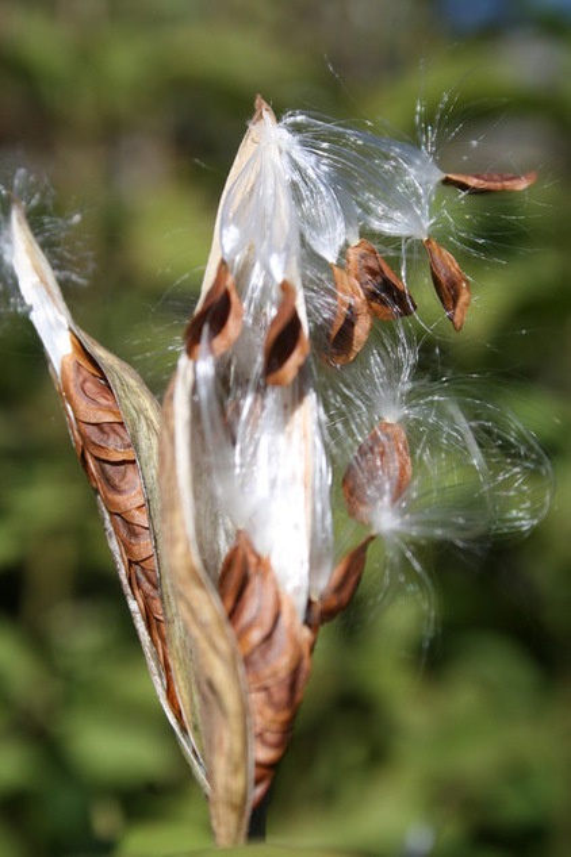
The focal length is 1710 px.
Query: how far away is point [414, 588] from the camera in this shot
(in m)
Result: 0.151 m
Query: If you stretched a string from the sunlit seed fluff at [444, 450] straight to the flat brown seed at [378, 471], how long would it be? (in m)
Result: 0.012 m
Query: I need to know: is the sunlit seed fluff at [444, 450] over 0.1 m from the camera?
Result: yes
